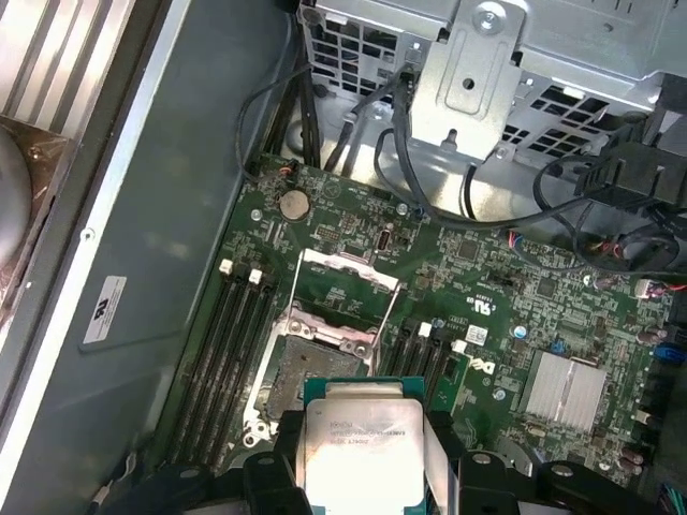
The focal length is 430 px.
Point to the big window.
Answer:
(350,268)

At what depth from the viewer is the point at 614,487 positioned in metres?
0.10

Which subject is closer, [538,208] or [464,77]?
[464,77]

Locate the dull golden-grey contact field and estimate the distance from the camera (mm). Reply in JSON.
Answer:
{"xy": [323, 354], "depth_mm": 285}

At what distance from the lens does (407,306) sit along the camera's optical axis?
28.9 centimetres

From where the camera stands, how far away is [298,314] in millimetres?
279

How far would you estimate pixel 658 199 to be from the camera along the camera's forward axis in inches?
8.52

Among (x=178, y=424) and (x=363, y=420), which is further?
(x=178, y=424)

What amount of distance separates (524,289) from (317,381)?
187 mm

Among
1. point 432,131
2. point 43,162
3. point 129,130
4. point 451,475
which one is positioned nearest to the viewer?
point 451,475

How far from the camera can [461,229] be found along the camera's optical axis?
28.7 cm

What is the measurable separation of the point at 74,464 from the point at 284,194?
0.19 metres

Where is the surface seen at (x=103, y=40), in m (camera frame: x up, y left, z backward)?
(0.175, 0.186, -0.331)

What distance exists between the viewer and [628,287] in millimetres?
288

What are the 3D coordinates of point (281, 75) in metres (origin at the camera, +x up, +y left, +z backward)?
(0.132, 0.042, -0.300)

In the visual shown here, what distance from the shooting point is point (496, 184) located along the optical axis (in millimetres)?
308

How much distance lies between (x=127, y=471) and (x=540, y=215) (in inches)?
12.11

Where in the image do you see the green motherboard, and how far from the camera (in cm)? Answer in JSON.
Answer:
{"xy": [483, 279], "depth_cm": 29.0}

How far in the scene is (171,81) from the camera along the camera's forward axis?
0.528 ft
